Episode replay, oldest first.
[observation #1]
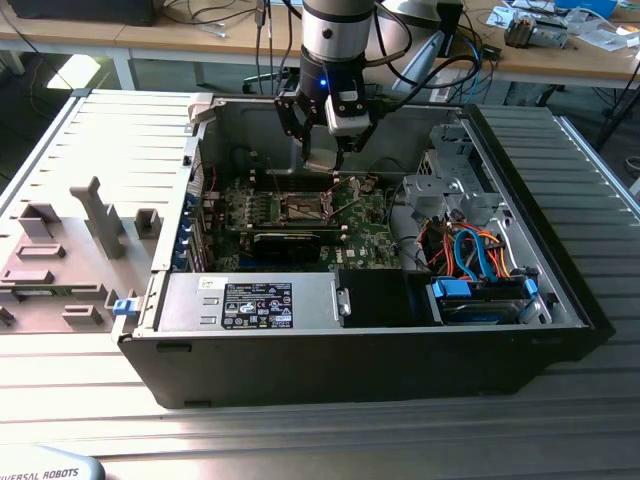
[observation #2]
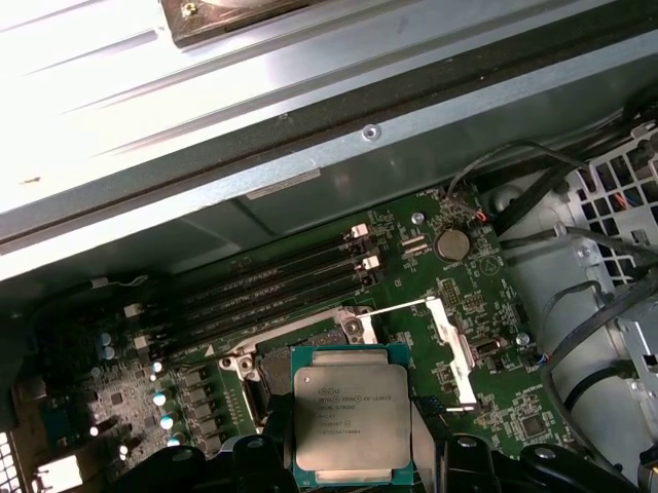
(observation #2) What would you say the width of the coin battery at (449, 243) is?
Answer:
A gripper closing on the coin battery at (449, 243) needs an opening of about 22mm.
